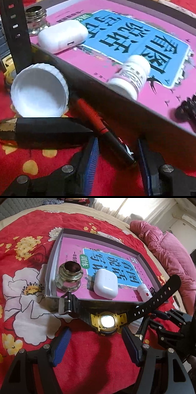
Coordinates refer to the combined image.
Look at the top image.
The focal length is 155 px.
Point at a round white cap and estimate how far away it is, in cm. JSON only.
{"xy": [39, 91], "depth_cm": 11.3}
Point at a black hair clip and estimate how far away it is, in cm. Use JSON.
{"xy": [192, 111], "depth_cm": 12.1}
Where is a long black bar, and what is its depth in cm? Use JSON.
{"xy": [44, 132], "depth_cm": 10.2}
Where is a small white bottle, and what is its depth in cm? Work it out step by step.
Location: (131, 75)
Edge pixels: (120, 69), (145, 82)
Apparent span = √((145 - 120)² + (82 - 69)²) = 28 px
True span ≈ 2.3 cm
Distance = focal length · true span / apparent span = 155 · 2.3 / 28 = 12.7 cm
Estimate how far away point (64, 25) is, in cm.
16.4
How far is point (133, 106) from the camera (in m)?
0.101
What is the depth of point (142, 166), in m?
0.086
